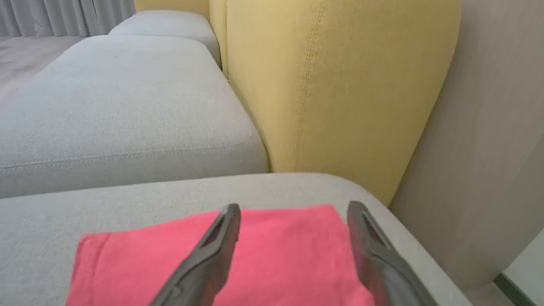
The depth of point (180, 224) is 8.8 in.
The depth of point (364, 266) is 3.1 in.
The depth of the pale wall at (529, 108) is 14.8 in.
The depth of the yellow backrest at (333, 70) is 17.1 in.
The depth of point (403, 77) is 18.0 in.
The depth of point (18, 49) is 95.2 in.
